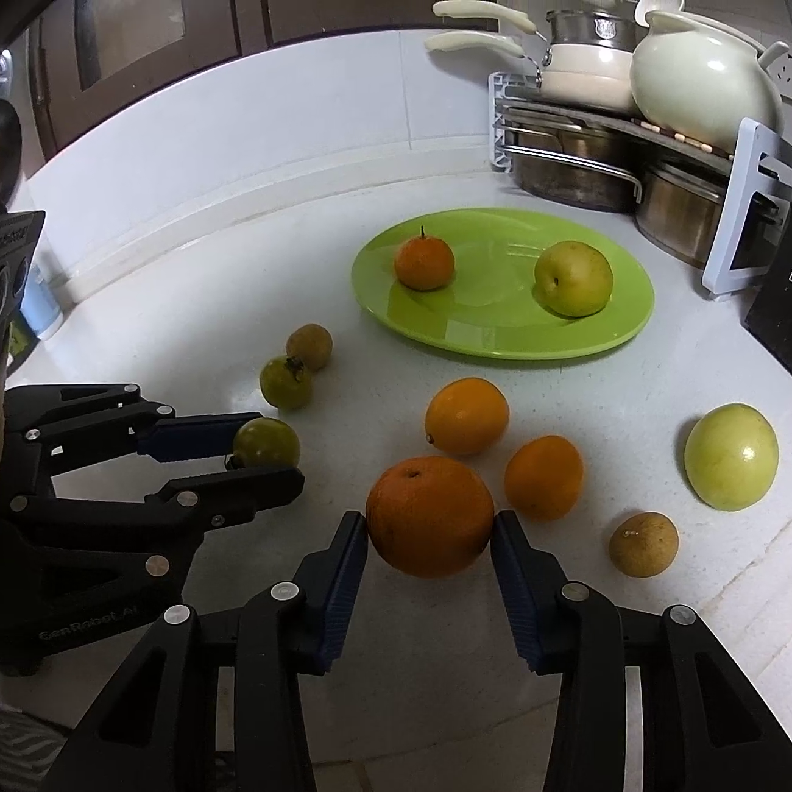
Q: Where should a robot be, right or left of the yellow fruit at (546, 471), to pull it away from the side edge of the picture it's nearest?
A: left
Q: Does a leftward nudge carry the yellow fruit at (546, 471) away from the centre or toward the centre of the image?
A: toward the centre
